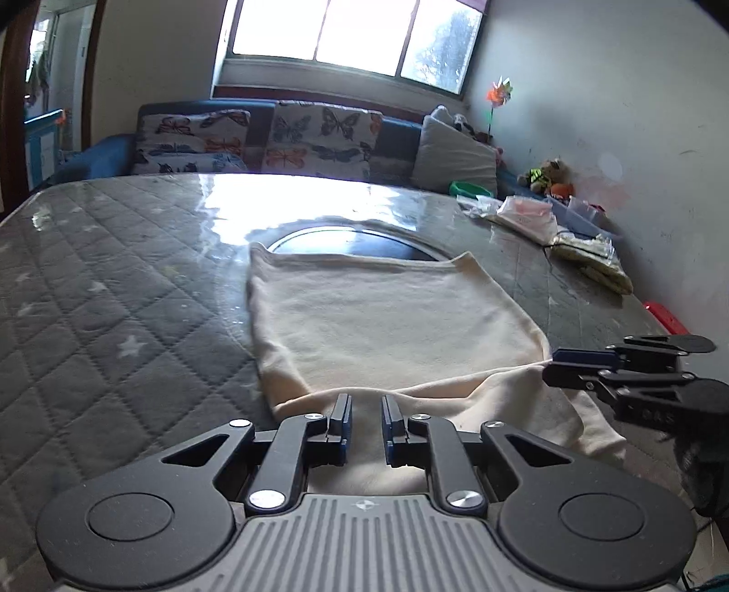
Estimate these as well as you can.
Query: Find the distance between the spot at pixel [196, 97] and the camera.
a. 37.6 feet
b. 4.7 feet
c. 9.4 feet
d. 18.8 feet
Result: b
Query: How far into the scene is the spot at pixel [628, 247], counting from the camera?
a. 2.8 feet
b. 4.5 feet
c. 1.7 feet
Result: b
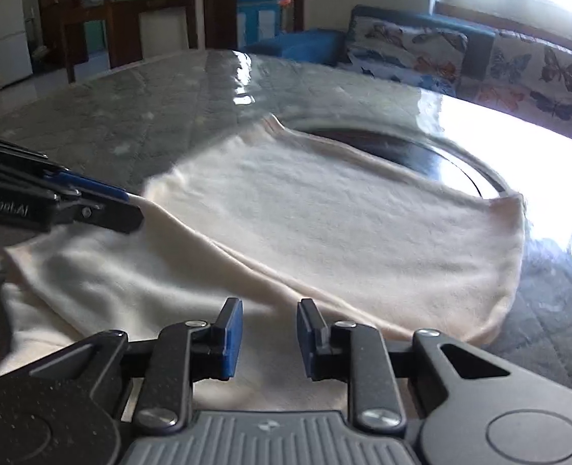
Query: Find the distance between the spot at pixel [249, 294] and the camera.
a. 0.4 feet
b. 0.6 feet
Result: b
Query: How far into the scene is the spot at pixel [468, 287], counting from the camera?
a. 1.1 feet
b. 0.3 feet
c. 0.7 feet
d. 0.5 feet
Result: c
